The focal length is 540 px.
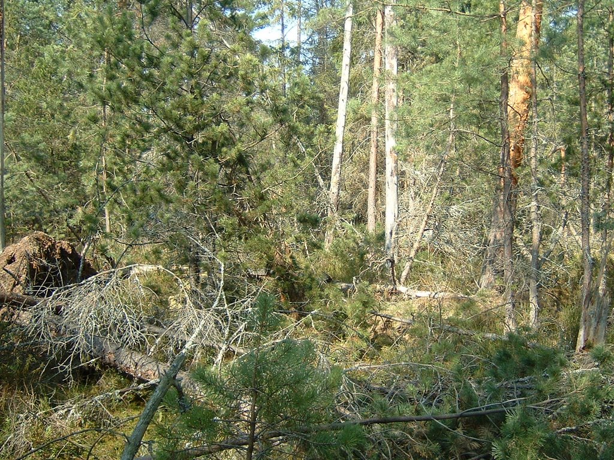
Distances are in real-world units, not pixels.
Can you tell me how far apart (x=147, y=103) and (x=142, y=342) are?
2724 millimetres

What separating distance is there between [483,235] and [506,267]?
3348mm

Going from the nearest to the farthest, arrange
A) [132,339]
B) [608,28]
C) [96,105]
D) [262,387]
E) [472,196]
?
[262,387], [132,339], [608,28], [96,105], [472,196]

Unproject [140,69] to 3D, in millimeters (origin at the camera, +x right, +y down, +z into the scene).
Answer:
(-1967, -1903, 6344)

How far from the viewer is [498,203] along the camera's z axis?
7.45m

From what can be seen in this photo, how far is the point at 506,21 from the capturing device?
7035 millimetres

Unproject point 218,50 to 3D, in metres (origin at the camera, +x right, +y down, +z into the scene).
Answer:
(-1.12, -2.29, 6.82)

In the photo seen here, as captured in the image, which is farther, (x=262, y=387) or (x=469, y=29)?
(x=469, y=29)

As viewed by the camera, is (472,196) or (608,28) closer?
(608,28)

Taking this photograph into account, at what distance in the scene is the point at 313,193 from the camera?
1041 cm

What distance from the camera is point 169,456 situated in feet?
9.19

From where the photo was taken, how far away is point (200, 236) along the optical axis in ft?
22.5

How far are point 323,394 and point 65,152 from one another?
9.16m

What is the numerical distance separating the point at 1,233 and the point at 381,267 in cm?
525

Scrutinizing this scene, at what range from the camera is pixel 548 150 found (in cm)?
885

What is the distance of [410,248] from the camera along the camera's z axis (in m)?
9.52

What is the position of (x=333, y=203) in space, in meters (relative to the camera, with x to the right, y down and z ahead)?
(0.56, -0.55, 11.30)

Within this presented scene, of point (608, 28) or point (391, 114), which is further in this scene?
point (391, 114)

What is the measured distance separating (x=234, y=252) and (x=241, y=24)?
2.98 metres

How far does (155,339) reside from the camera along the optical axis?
5730 mm

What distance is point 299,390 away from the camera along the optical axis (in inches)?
111

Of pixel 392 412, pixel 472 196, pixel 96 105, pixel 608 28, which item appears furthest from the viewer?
pixel 472 196

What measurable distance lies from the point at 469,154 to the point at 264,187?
4.62 m
